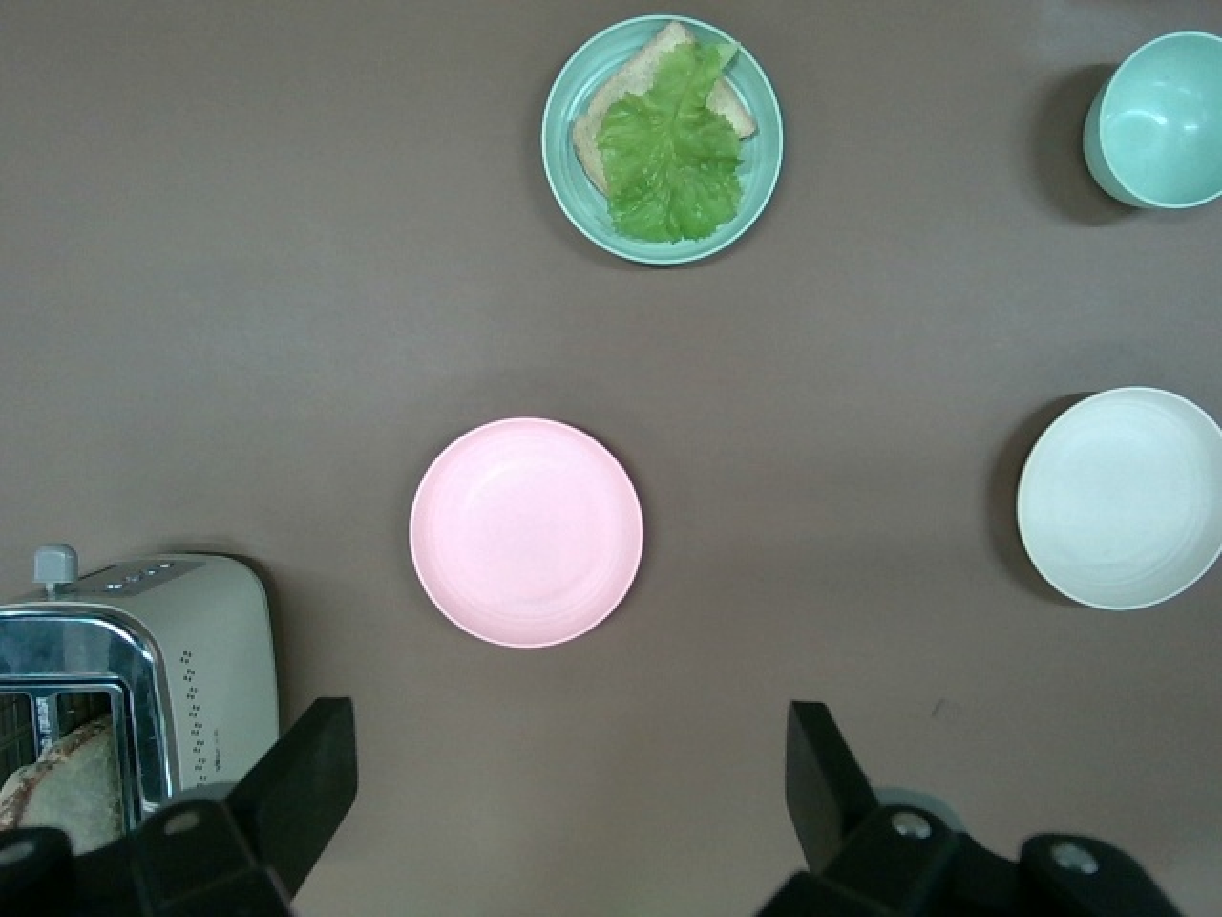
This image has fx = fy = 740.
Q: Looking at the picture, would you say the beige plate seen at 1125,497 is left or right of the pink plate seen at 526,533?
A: right
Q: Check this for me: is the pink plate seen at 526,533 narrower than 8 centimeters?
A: no
